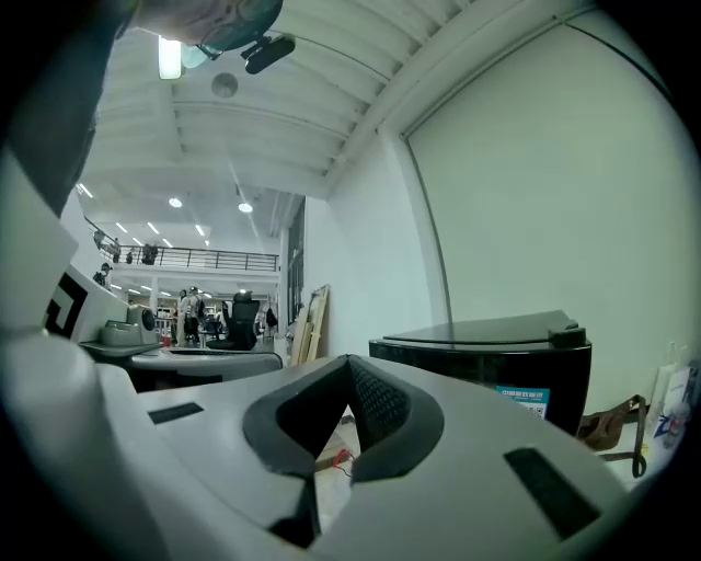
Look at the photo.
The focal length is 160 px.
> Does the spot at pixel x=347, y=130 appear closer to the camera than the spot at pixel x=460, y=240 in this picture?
no
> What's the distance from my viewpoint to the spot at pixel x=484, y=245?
29.4 inches
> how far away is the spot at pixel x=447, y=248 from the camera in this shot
37.2 inches
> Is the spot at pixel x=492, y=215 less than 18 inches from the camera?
no
